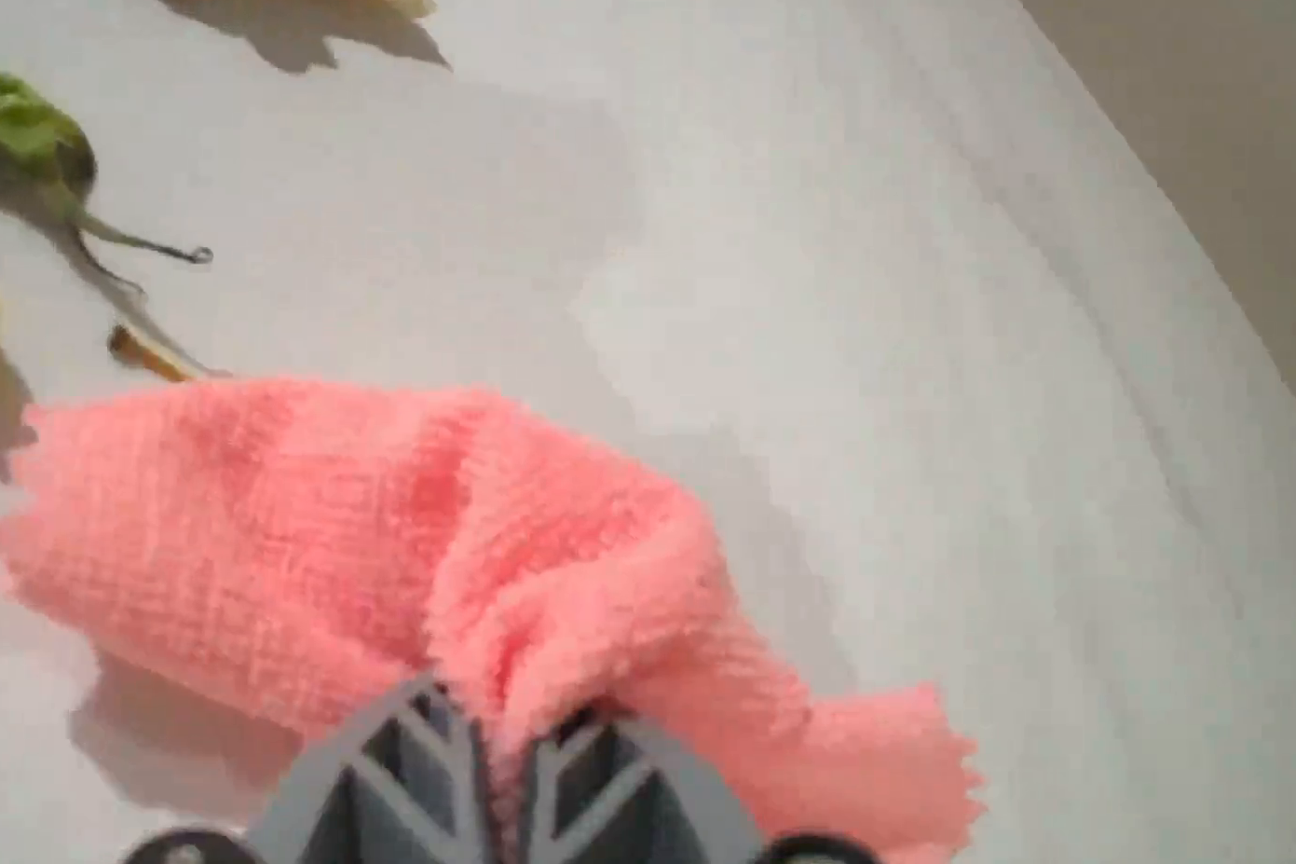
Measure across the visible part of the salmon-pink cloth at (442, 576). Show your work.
Real size ≈ 12.9 cm
Opposite edges: (20, 449), (950, 729)
Apparent size = sqrt((950 - 20)^2 + (729 - 449)^2) = 971 px
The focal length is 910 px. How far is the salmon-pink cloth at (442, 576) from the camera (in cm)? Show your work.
Depth = focal length * real size / apparent size = 910 * 12.9 / 971 = 12.1 cm
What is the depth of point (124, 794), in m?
0.105
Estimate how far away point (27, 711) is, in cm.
10.2
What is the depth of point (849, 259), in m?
0.266
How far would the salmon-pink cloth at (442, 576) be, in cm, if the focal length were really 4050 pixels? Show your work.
Depth = focal length * real size / apparent size = 4050 * 12.9 / 971 = 53.8 cm
